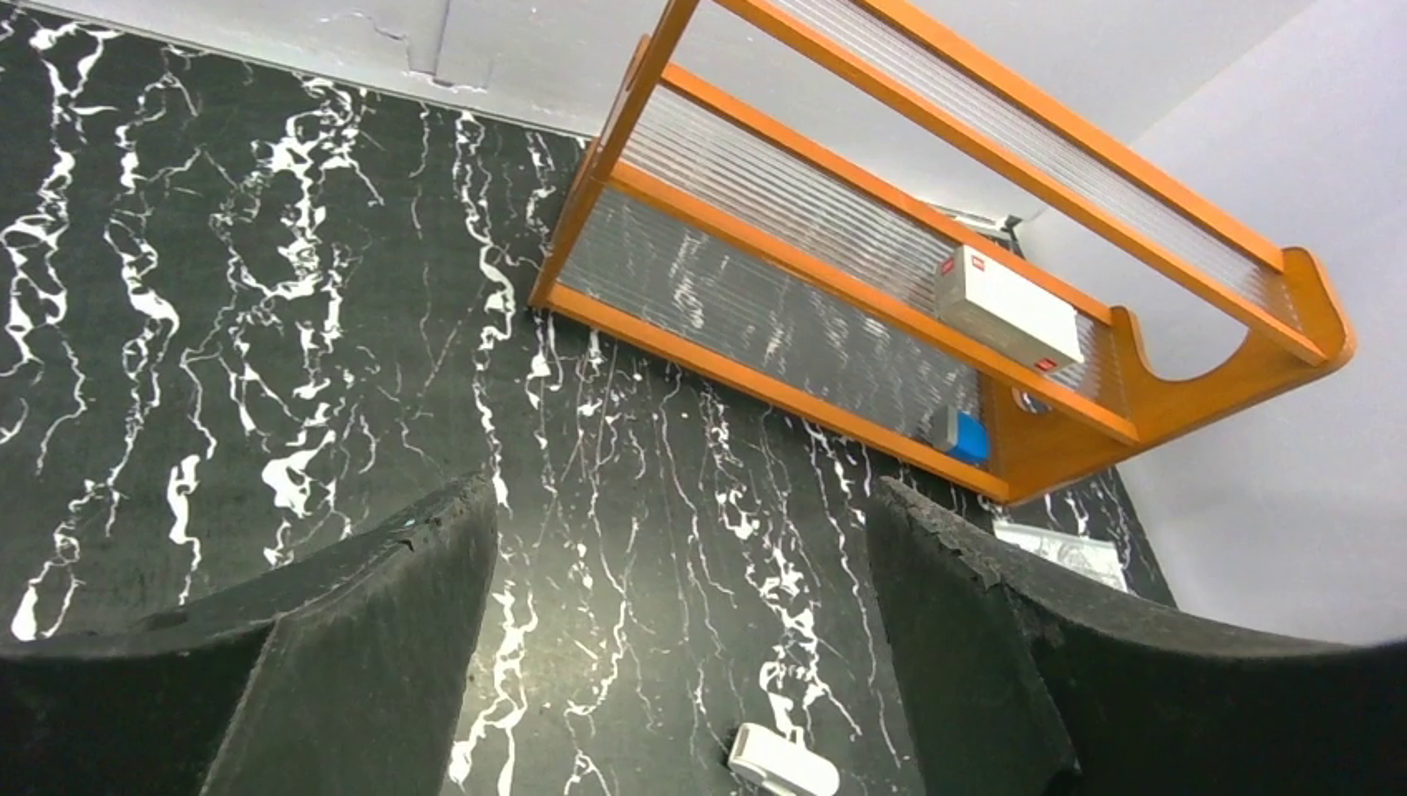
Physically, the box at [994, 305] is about 0.125 meters in length.
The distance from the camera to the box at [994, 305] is 0.515 meters.
